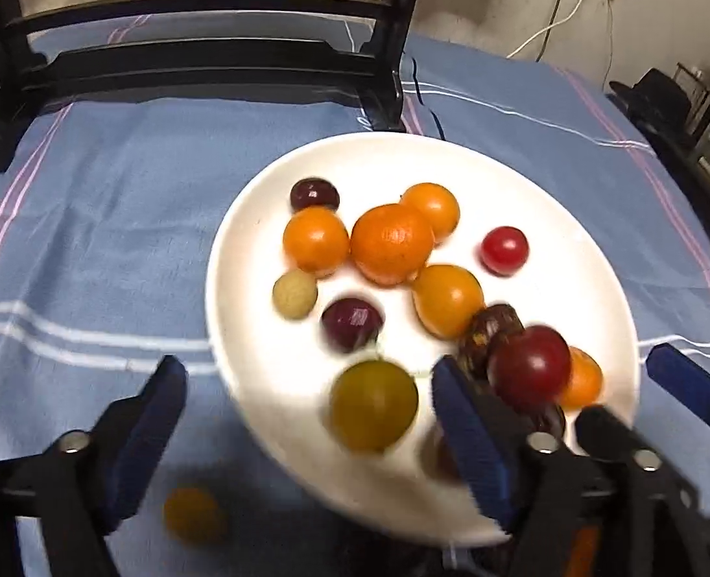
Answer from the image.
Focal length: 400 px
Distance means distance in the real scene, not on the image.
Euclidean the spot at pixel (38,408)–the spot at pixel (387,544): 17 cm
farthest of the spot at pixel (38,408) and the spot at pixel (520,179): the spot at pixel (520,179)
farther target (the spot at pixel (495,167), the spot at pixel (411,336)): the spot at pixel (495,167)
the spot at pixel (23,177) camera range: 21 cm
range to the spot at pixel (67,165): 22 cm
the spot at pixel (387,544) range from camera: 14 cm
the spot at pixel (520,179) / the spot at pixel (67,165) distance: 34 cm
